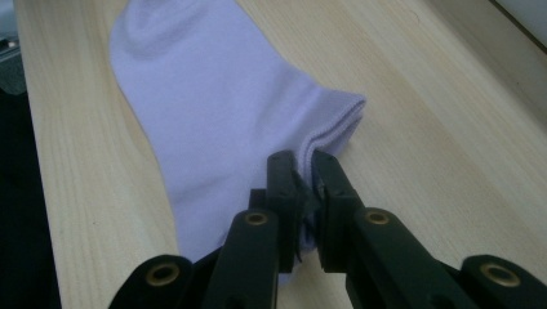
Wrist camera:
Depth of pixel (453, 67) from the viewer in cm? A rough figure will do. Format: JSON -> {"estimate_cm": 15}
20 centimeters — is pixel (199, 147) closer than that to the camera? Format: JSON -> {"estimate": true}
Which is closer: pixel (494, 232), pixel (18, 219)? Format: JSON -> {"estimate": "pixel (494, 232)"}
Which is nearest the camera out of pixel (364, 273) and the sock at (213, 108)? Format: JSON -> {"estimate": "pixel (364, 273)"}
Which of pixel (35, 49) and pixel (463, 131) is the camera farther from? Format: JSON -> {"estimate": "pixel (35, 49)"}
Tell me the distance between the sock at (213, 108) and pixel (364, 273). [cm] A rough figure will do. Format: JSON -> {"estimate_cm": 10}
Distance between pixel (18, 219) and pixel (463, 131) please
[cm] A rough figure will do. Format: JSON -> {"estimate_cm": 30}
